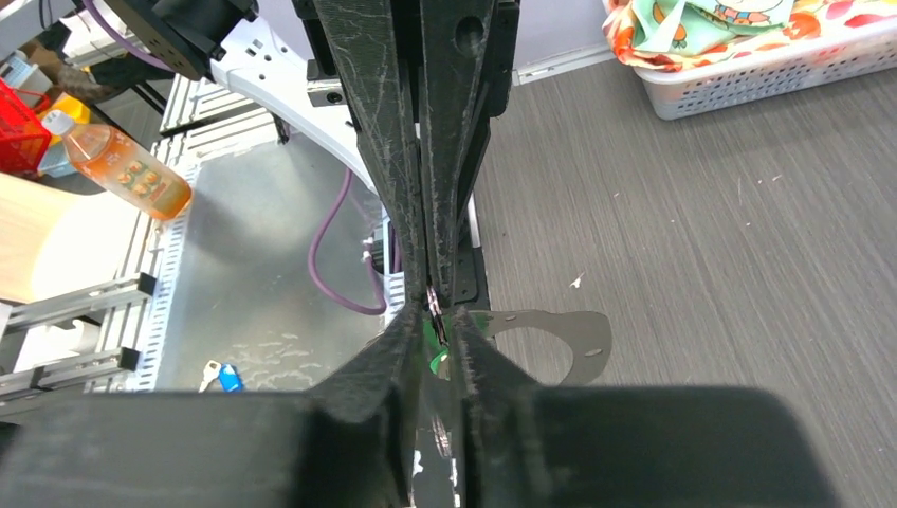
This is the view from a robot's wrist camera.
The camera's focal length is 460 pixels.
- the orange bottle breadth: 3.0 inches
- the orange bottle depth: 25.1 inches
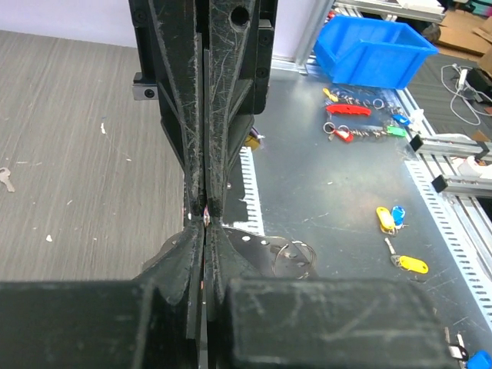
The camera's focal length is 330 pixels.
- the blue bin depth: 30.0 inches
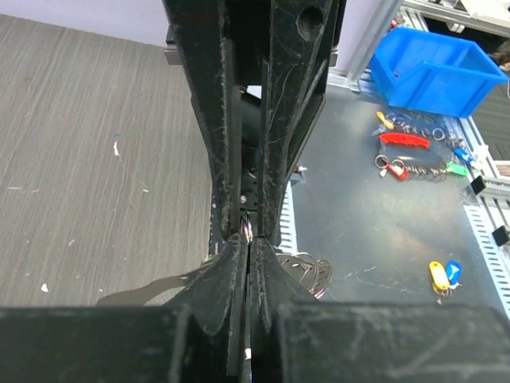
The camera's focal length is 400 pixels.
- the blue bin depth: 30.4 inches
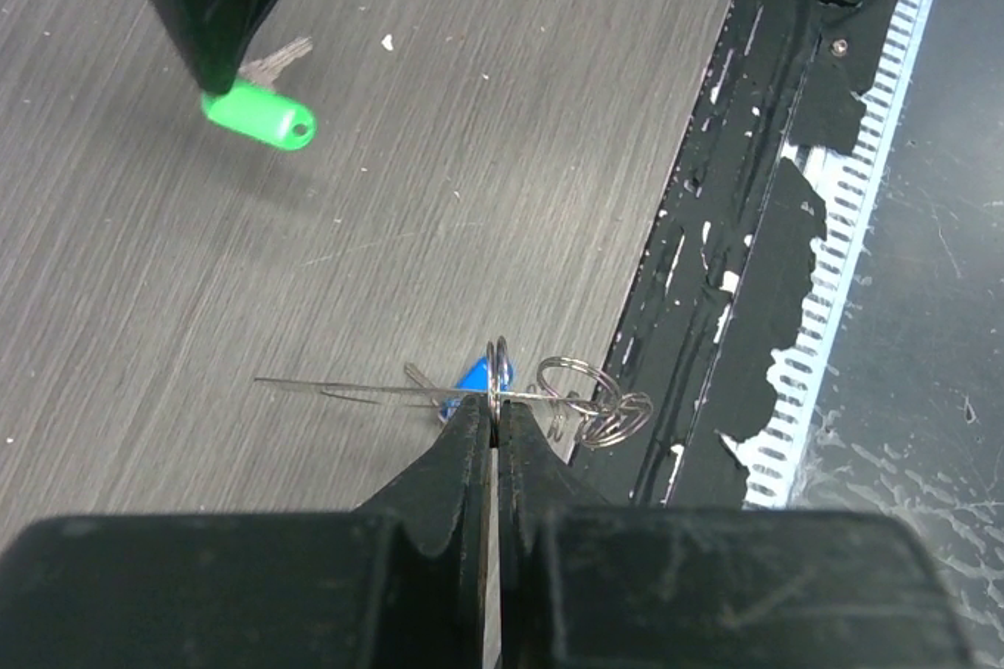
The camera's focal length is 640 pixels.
- the green key depth: 10.7 inches
